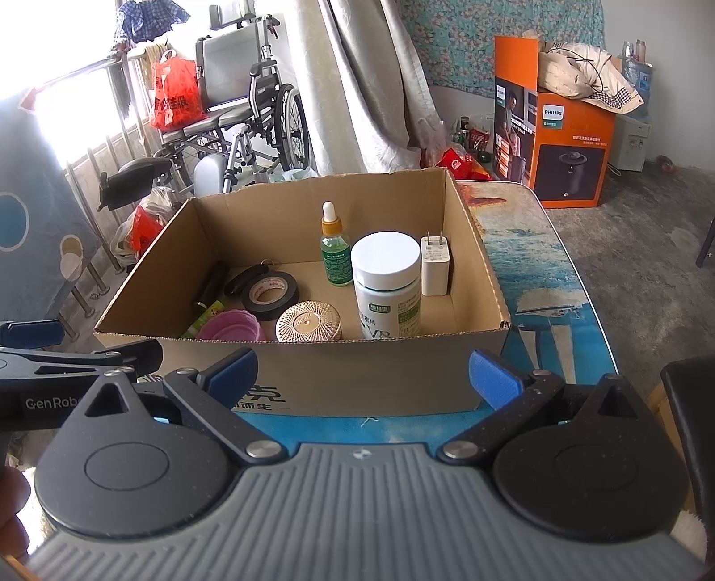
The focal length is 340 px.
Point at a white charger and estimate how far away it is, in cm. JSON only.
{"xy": [435, 267], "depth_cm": 33.9}
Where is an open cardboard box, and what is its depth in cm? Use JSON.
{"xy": [358, 380], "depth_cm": 21.7}
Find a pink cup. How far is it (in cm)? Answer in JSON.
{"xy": [229, 326], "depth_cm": 34.9}
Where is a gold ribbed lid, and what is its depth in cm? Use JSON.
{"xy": [308, 320], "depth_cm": 29.8}
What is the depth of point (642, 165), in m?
1.570
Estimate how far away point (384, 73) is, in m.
1.146
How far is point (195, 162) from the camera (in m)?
1.608
